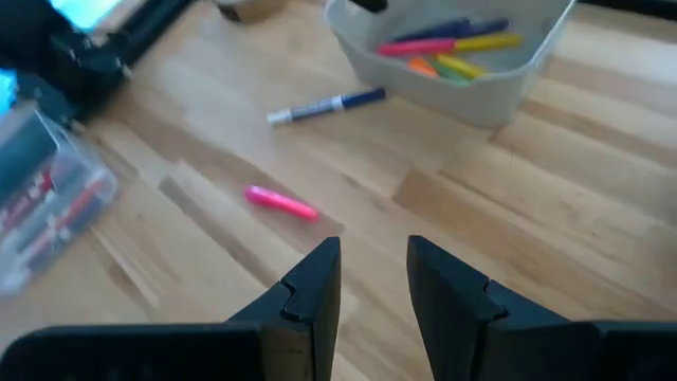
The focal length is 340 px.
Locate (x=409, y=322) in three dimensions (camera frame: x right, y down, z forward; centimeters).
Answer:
(5.2, 10.4, 27.1)

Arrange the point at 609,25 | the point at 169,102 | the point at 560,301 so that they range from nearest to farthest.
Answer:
the point at 560,301, the point at 609,25, the point at 169,102

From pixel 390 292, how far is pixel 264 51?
0.346m

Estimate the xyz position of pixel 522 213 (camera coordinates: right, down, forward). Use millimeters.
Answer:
(145, 18, 279)

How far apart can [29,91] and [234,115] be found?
0.405 metres

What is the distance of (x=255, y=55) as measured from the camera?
45.2 centimetres

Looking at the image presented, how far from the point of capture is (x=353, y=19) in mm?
357

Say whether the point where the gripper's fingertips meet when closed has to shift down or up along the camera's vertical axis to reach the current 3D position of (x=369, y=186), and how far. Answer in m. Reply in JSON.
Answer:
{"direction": "up", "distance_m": 0.022}

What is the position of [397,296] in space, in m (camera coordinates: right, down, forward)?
(0.043, 0.087, 0.281)

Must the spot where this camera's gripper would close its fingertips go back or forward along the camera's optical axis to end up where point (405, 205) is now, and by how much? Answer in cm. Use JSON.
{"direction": "forward", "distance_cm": 20.1}

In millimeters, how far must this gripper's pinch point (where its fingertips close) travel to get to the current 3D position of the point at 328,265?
30

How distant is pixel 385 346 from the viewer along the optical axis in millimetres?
269

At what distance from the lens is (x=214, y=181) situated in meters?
0.386

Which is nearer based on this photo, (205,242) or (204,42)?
(205,242)

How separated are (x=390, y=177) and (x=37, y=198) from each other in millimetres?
461

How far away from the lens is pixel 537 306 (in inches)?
2.48

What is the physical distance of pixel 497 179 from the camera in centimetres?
29.6

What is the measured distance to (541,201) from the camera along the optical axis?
0.279 metres

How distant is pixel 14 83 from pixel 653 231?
2.910 ft

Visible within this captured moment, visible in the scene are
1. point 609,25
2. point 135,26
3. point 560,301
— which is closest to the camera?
point 560,301

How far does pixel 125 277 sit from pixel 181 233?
0.253 ft

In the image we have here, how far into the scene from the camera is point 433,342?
0.272 ft

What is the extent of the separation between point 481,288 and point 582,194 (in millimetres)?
260

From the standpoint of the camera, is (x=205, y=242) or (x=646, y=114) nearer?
(x=646, y=114)

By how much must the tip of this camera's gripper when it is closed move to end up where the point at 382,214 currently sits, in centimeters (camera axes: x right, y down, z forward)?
(2.4, 0.3, 20.4)

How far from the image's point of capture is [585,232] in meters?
0.261

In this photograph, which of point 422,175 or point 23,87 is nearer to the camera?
point 422,175
